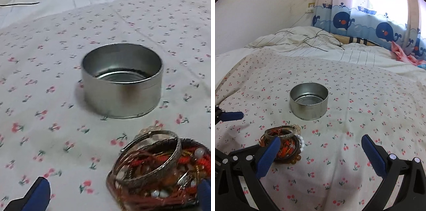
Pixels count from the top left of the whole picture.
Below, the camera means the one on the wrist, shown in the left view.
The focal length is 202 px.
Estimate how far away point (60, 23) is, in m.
0.415
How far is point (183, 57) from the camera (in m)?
0.305
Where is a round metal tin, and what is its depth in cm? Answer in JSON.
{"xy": [122, 84], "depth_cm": 19.8}
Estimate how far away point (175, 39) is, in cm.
35.1
